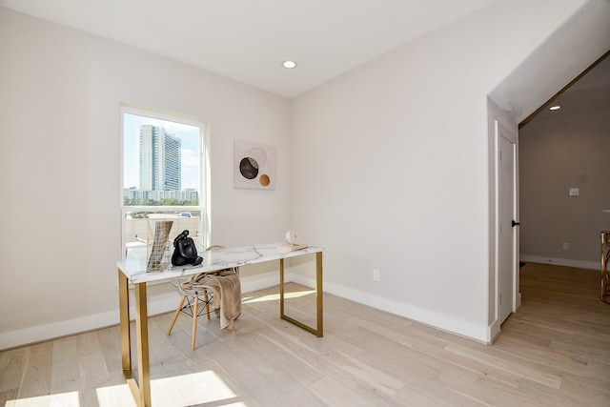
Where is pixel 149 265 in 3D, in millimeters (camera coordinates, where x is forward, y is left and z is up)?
(1572, 892, -355)

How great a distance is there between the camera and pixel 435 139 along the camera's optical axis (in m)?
2.57

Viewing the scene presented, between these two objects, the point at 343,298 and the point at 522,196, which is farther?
the point at 522,196

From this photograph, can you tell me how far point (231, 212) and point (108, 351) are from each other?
180 centimetres

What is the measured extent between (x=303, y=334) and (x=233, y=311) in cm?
65

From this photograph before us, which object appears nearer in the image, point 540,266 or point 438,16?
point 438,16

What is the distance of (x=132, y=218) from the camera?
2.78 metres

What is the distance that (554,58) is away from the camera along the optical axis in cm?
219

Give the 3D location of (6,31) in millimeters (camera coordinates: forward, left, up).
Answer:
(2193, 2386, 1370)

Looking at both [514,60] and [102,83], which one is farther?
[102,83]

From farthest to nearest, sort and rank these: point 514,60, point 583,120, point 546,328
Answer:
1. point 583,120
2. point 546,328
3. point 514,60

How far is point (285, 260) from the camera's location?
4.11 meters

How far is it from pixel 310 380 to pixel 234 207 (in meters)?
2.26

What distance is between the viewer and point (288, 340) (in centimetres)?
233

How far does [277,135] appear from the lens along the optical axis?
402cm

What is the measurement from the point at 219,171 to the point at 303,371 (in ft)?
7.84

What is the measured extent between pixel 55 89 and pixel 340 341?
3.27 meters

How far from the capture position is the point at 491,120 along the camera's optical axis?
233 cm

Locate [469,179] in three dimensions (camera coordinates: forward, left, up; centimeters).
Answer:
(235, -141, 20)

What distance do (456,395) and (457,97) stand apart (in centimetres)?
226

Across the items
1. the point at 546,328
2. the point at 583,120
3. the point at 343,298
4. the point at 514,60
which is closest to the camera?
the point at 514,60

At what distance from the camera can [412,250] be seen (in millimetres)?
2732

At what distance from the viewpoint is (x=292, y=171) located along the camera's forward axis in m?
4.14
